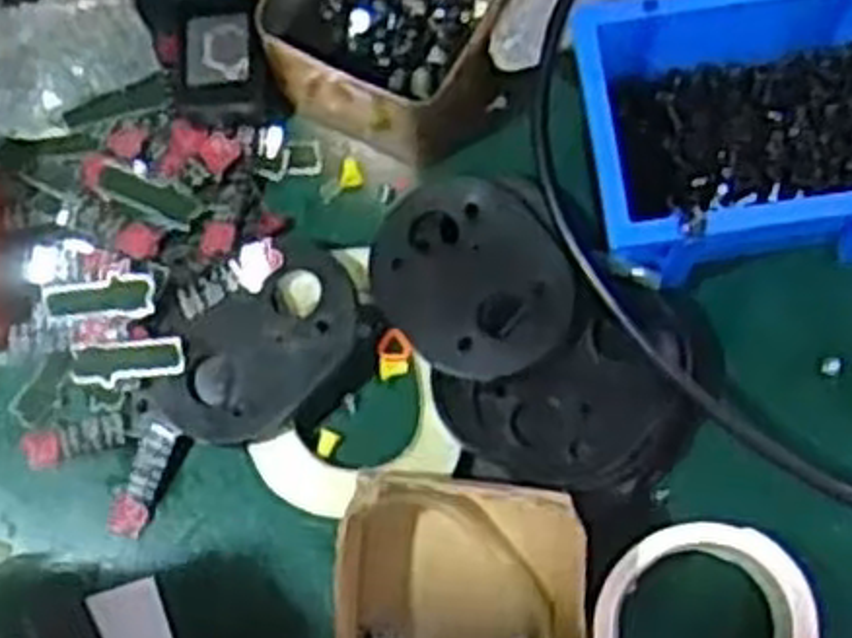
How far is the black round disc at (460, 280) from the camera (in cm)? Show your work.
Edge pixels: (368, 278), (577, 278)
Physical size ≈ 9.7 cm
Size in the image = 577 - 368 = 209 px
Focal length ≈ 1320 px
Distance = focal length · physical size / size in the image = 1320 · 9.7 / 209 = 61.3 cm
